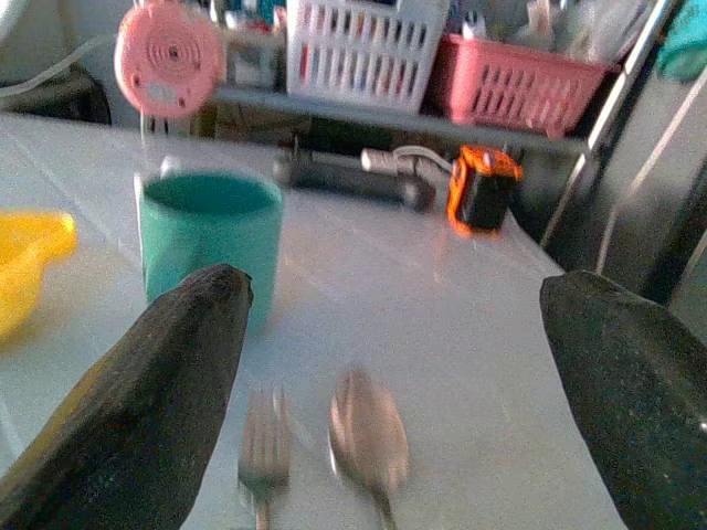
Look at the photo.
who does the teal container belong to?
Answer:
i can't tell who owns it just from the photo.
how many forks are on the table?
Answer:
there's one fork on the table.
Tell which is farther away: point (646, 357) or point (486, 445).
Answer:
Point (486, 445)
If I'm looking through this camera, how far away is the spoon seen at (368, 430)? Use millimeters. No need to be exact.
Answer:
212 mm
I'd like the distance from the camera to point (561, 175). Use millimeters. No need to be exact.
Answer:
775 mm
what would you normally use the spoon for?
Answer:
it's normally used for scooping, stirring or eating food.
